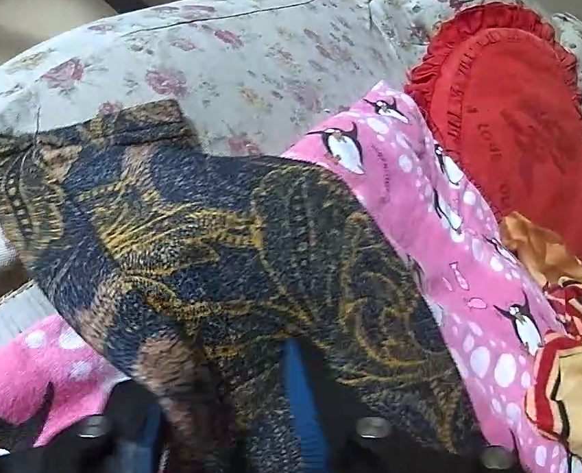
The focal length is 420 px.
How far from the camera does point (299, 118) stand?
0.992 ft

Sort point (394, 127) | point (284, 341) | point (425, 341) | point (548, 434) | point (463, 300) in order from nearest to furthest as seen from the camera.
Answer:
1. point (284, 341)
2. point (425, 341)
3. point (548, 434)
4. point (463, 300)
5. point (394, 127)

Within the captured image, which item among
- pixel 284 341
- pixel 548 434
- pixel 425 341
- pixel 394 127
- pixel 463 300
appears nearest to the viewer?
pixel 284 341

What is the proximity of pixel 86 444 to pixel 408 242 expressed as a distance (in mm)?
245

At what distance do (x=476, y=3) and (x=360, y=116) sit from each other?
43.0cm

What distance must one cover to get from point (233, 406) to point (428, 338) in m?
0.081

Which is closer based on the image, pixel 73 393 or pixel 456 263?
pixel 73 393

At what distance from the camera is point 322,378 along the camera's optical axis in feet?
0.319

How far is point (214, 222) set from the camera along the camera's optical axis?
0.420 feet

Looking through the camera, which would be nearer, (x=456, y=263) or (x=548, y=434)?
(x=548, y=434)

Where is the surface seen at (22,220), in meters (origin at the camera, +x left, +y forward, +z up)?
(0.089, 0.120, 0.006)

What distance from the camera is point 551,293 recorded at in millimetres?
388

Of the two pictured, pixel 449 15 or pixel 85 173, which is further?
pixel 449 15

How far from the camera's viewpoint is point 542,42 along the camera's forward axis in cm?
53.1

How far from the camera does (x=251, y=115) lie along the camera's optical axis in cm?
26.6

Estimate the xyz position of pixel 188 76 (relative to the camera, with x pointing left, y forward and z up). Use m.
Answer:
(0.063, 0.248, 0.102)

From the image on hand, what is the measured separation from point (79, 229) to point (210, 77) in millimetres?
176

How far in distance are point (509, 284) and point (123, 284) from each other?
29.8cm

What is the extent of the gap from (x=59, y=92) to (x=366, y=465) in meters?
0.217

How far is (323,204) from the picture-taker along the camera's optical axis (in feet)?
0.512

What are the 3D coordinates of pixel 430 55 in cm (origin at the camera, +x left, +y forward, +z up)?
(-21.5, 56.7, 26.9)

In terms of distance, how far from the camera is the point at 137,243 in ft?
0.388

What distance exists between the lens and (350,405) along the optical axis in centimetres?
8.8
